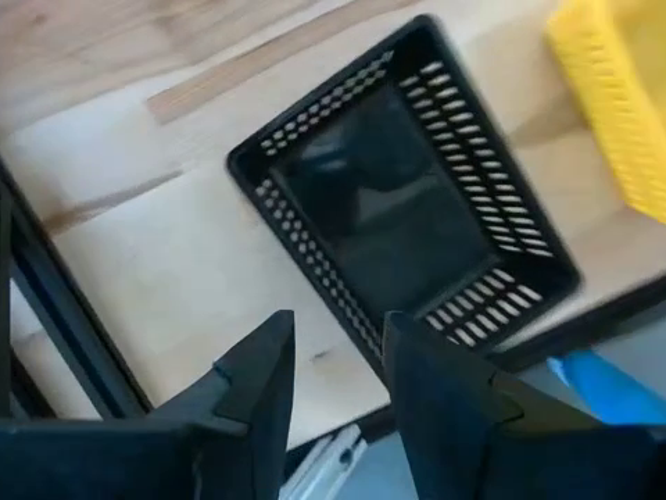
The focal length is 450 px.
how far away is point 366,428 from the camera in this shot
30.2 centimetres
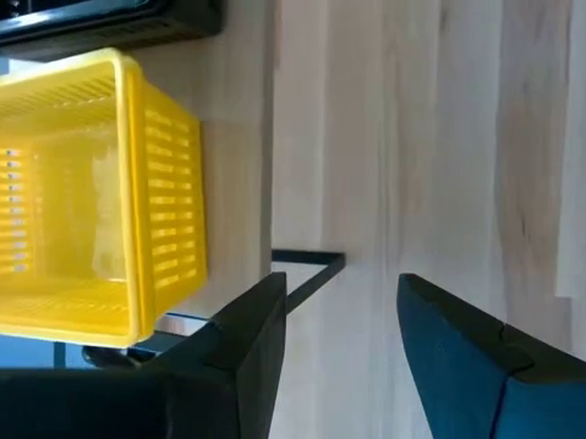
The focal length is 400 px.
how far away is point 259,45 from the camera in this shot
19.8 centimetres
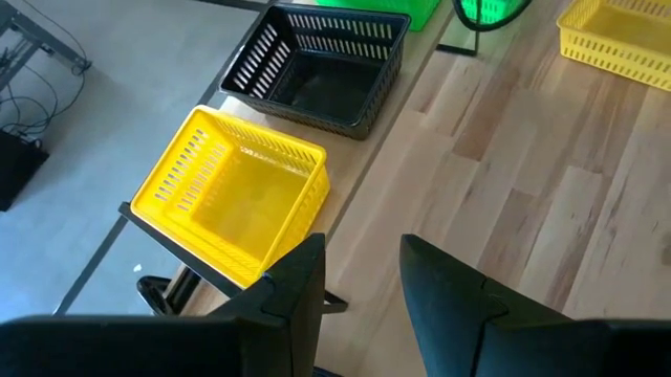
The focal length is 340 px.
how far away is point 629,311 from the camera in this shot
32.2 centimetres
